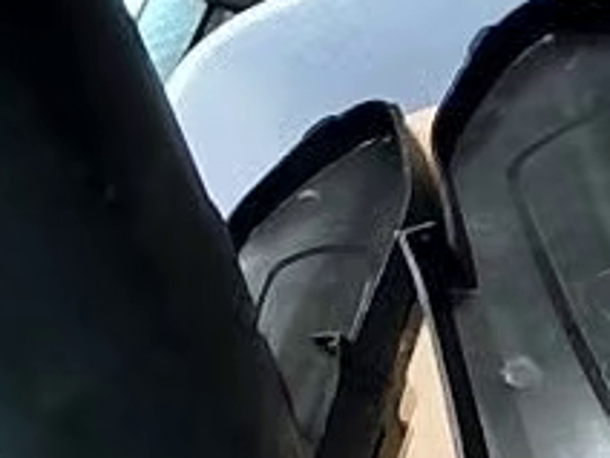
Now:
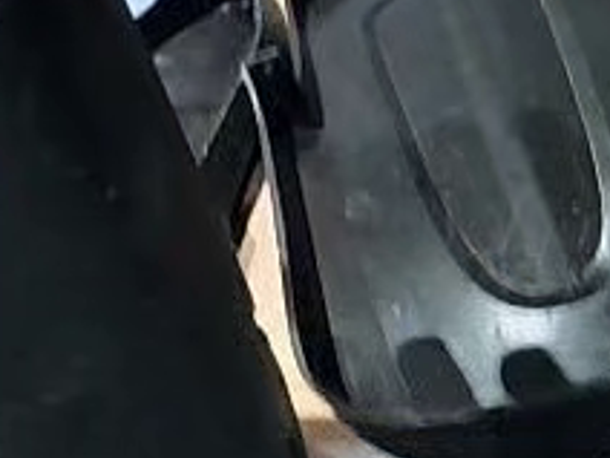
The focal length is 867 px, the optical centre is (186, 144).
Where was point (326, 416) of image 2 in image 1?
out of view
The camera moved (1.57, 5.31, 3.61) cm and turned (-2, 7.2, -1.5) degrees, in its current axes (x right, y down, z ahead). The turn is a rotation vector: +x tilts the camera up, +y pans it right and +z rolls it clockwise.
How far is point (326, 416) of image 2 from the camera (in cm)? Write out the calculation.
Same point in image 1: out of view, so can't triangulate
Depth ≈ 26.7 cm
